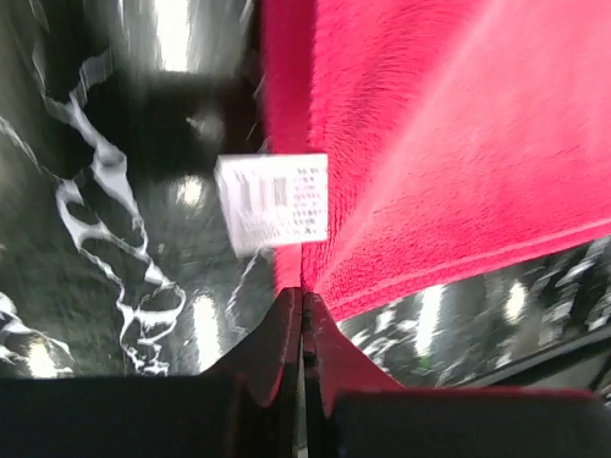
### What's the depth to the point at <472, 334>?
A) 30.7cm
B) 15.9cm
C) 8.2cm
A) 30.7cm

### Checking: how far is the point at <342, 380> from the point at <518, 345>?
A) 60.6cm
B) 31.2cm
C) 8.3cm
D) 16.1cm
B) 31.2cm

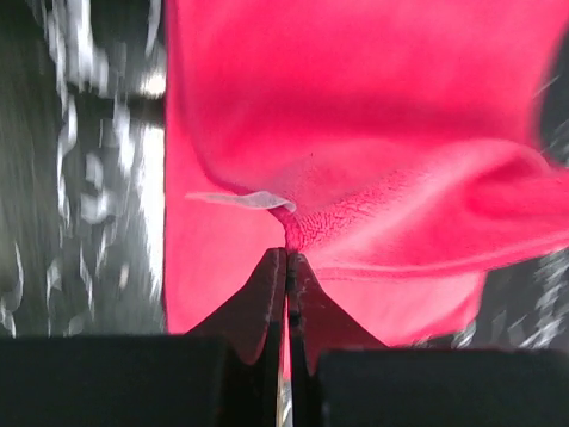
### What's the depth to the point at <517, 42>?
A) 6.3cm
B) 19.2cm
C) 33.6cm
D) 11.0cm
C) 33.6cm

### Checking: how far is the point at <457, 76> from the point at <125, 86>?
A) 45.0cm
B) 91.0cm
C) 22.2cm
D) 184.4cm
C) 22.2cm

